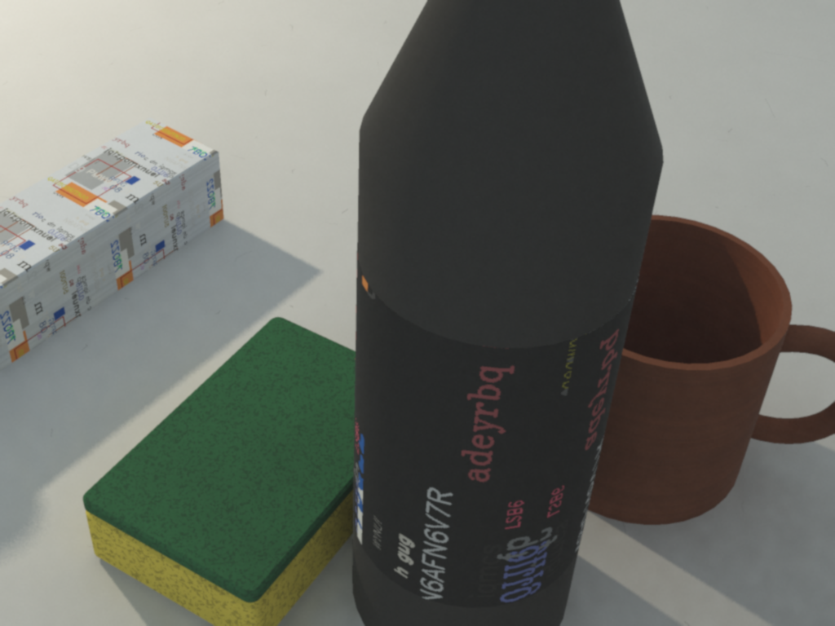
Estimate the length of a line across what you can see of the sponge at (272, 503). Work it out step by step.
Actual size ≈ 7.9 cm
Edges: (179, 404), (327, 562)
Apparent size = √((327 − 179)² + (562 − 404)²) = 216 px
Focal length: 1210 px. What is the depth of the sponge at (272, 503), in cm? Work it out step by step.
Depth = focal length × actual size / apparent size = 1210 × 7.9 / 216 = 44.3 cm
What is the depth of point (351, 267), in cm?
55.2
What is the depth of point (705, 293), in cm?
46.9
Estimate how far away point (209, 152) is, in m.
0.55
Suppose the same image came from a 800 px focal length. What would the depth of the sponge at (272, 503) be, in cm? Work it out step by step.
Depth = focal length × actual size / apparent size = 800 × 7.9 / 216 = 29.3 cm
